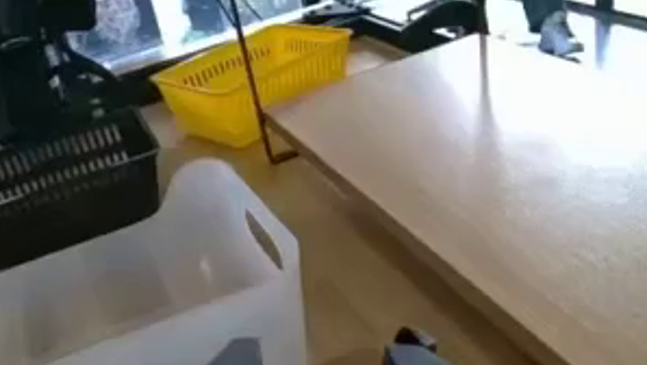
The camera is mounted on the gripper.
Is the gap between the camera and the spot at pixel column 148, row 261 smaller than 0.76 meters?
yep
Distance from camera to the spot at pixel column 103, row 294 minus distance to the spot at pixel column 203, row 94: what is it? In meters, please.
-0.160
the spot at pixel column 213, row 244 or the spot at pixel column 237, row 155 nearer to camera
spot at pixel column 213, row 244
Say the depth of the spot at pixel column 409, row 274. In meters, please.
0.397
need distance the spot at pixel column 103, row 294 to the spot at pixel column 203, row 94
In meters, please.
0.216
